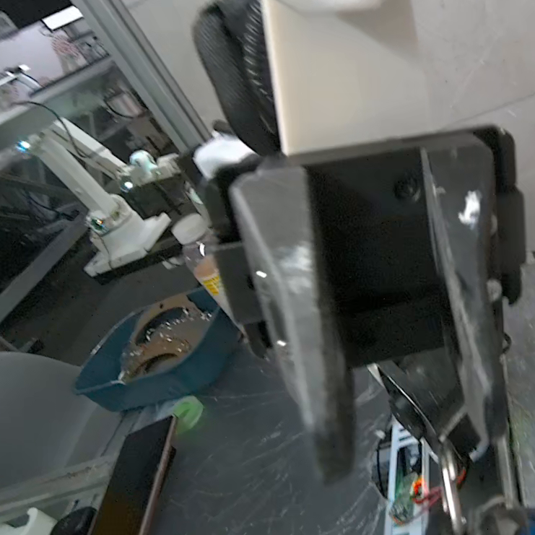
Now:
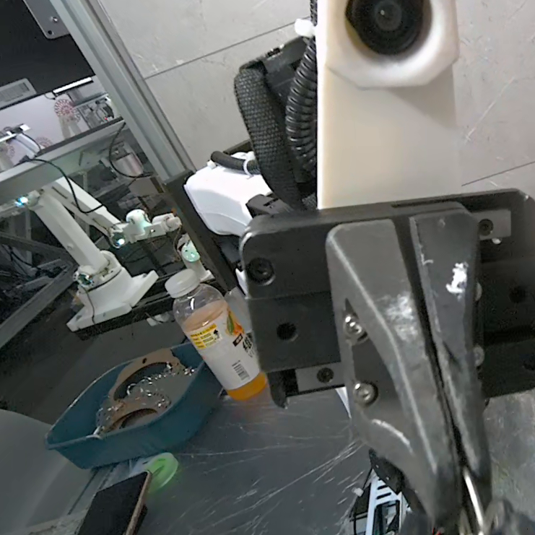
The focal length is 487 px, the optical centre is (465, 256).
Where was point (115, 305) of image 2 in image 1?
[130, 249]
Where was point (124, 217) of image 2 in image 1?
[129, 159]
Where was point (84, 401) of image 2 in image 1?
[106, 347]
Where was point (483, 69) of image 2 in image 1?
out of view
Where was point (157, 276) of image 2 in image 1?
[169, 218]
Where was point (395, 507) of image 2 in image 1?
[417, 449]
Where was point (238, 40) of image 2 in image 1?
out of view
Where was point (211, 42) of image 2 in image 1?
out of view
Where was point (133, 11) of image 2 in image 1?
out of view
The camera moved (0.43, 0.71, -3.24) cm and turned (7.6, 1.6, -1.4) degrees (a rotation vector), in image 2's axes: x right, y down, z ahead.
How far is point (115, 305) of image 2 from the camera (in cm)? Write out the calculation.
Match in image 1: (130, 249)
Lens distortion: small
With the camera's turn undone = (130, 249) rotated by (-7.6, -1.6, 1.4) degrees = (107, 306)
Parallax in x = 107 - 115 = -8 px, too small to triangulate
Depth by eye ≈ 111.9 cm
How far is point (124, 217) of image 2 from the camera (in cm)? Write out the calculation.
Match in image 1: (129, 159)
Lens distortion: small, but non-square pixels can throw off triangulation
Depth by eye ≈ 114.1 cm
